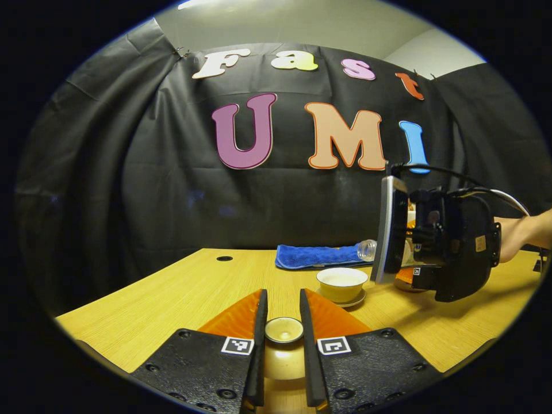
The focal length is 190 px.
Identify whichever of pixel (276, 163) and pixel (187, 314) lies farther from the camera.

Pixel (276, 163) lies farther out.

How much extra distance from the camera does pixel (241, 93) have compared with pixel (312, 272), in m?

Something like 0.203 m.

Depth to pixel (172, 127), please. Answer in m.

That's 0.617 m.

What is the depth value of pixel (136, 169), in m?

I'd say 0.537 m.

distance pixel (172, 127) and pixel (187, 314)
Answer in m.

My estimate is 0.753 m.

